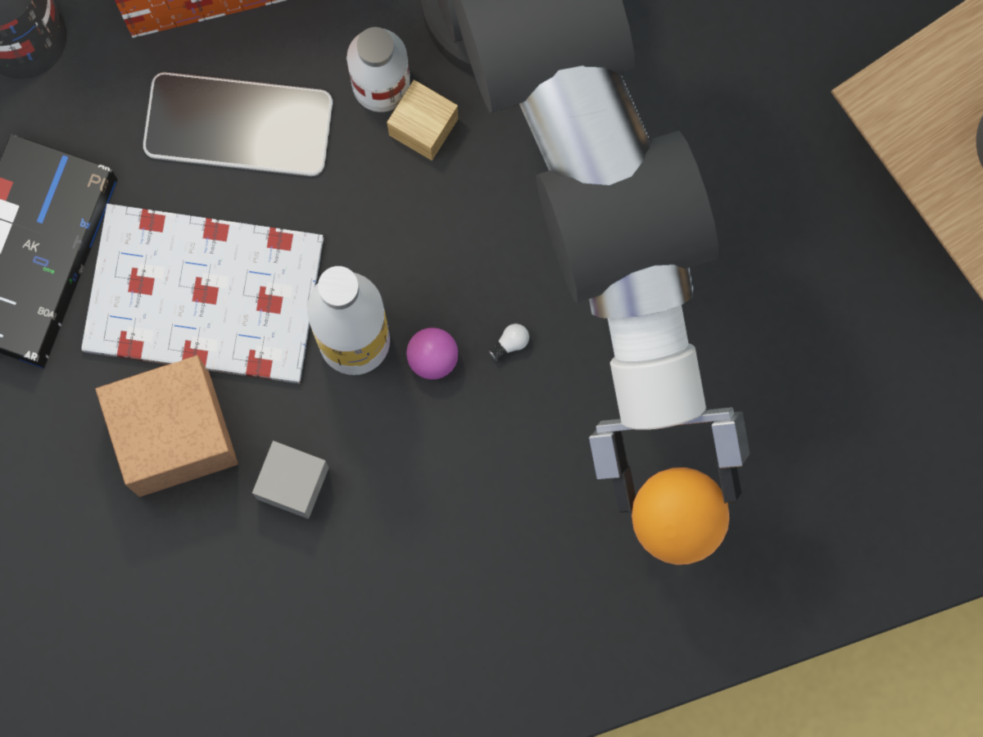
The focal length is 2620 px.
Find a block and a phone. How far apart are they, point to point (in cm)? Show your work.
Block: at (290, 480), depth: about 213.8 cm
Phone: at (237, 124), depth: about 222.6 cm
Offset in the image plane: about 30.3 cm
Depth offset = 222.6 - 213.8 = 8.8 cm
Distance = sqrt(offset in the image plane^2 + depth offset^2) = sqrt(30.3^2 + 8.8^2) = 31.6 cm
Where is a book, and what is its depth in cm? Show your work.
Location: (202, 293)
Edge pixels: (193, 355), (213, 219)
Size in pixels = sqrt((213 - 193)^2 + (355 - 219)^2) = 137 px
Real size: about 11.7 cm
Depth = focal length * real size / size in pixels = 2620 * 11.7 / 137 = 223.8 cm
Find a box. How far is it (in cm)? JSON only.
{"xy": [44, 240], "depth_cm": 217.5}
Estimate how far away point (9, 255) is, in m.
2.173
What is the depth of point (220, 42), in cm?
224.6
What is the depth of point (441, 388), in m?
2.196
